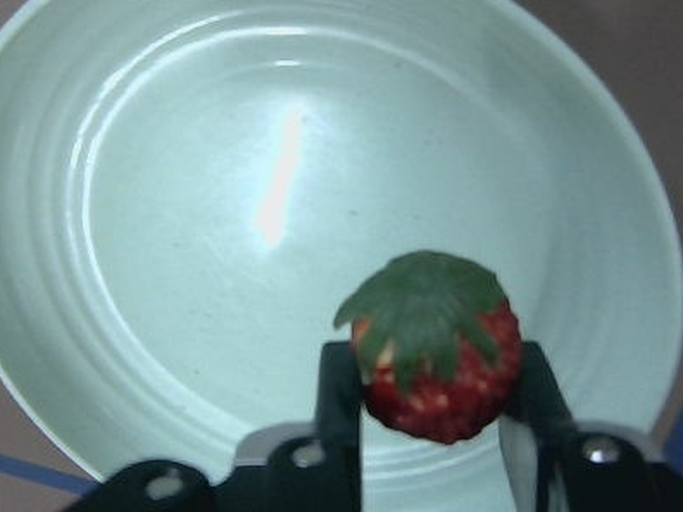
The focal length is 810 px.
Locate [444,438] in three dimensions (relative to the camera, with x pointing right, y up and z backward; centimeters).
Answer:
(1.7, -3.0, -13.5)

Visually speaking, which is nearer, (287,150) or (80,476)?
(287,150)

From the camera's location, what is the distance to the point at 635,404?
8.47 inches

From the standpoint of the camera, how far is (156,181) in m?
0.226

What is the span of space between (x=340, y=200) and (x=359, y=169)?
1.1cm

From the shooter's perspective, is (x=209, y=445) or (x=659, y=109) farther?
(x=209, y=445)

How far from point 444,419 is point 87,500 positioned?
5.5 centimetres

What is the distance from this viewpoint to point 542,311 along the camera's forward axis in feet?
0.725

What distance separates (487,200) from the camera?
20.9cm

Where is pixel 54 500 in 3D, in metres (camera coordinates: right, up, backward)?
(-0.109, -0.093, -0.320)

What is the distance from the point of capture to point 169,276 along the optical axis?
24.3cm

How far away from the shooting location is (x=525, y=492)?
0.443 ft

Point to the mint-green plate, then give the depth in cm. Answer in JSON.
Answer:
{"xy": [192, 212], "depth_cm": 23.0}

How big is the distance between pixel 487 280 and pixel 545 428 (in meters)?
0.028

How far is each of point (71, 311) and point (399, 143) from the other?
11.5cm

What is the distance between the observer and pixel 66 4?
0.188 metres

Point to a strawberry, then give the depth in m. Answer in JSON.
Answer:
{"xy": [430, 347], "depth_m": 0.128}

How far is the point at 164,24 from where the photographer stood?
0.196 m

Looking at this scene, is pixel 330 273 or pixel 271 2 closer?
pixel 271 2
